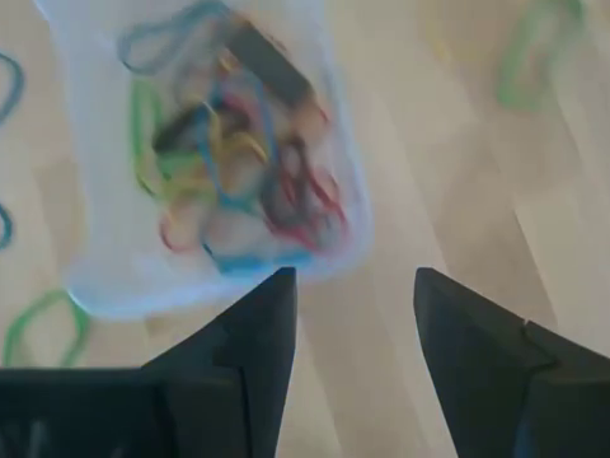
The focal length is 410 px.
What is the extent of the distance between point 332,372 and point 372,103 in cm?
16.4

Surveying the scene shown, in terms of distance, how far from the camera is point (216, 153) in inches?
9.79

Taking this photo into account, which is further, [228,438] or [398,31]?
[398,31]

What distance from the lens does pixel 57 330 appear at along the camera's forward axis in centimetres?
26.5

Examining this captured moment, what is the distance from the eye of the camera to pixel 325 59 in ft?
0.854

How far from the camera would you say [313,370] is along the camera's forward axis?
0.244 m

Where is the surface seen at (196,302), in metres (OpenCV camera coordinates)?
(-0.067, 0.045, 0.256)

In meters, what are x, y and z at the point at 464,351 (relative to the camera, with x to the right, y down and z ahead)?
(0.030, 0.023, 0.077)

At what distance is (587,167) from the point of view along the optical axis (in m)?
0.237

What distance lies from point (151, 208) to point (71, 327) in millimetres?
92

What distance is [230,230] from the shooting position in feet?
0.840

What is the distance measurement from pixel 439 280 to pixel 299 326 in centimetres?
16.0

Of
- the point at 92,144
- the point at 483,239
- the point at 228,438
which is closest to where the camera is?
the point at 228,438

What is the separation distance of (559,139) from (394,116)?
0.098 m

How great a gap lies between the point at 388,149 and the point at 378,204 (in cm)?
3.4

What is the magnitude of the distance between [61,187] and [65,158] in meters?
0.020

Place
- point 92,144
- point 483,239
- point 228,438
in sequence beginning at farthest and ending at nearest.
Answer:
point 92,144 → point 483,239 → point 228,438

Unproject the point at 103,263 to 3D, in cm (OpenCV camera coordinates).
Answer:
(-12.9, 2.2, 26.5)

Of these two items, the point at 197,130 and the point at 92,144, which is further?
the point at 92,144

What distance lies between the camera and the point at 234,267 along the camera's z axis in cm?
25.4

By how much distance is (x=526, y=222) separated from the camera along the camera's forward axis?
238 mm

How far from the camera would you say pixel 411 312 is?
24.1cm

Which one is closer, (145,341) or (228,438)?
(228,438)
